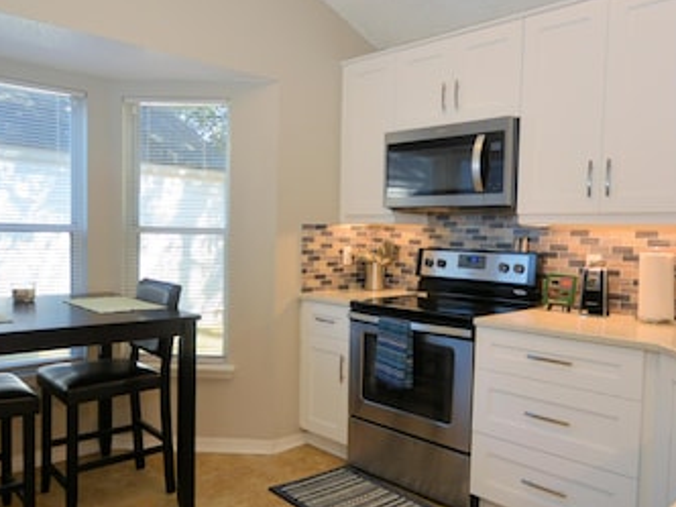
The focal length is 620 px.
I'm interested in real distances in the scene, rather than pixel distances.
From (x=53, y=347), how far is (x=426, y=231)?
2.28m

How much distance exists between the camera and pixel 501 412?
2670 mm

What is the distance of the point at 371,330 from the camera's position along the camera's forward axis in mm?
3174

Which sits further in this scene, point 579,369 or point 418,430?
point 418,430

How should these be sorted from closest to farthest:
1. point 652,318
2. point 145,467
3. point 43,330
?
point 43,330 < point 652,318 < point 145,467

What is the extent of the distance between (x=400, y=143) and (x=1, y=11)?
197cm

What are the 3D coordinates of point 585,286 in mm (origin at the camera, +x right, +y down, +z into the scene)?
(1122, 157, 2904)

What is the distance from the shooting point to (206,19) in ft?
10.4

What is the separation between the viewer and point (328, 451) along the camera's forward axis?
11.6 feet

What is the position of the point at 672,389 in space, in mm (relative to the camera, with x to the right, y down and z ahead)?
(1155, 479, 2201)

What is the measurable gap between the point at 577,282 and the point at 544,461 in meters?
0.89

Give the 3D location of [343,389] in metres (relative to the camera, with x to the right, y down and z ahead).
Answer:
(0.02, 0.75, 3.36)

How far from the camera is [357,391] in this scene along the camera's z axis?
3.25 meters

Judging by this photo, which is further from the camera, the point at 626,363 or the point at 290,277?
the point at 290,277

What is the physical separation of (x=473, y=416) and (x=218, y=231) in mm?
1740

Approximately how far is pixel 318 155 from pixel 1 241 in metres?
1.79

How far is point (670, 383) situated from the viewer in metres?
2.21

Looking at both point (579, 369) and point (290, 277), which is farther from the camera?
point (290, 277)

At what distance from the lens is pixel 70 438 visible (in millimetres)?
2569

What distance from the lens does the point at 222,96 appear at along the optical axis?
3509mm

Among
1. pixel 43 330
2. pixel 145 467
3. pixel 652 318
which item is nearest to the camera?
pixel 43 330

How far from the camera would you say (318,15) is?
12.1 ft

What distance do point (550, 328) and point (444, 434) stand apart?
74 centimetres
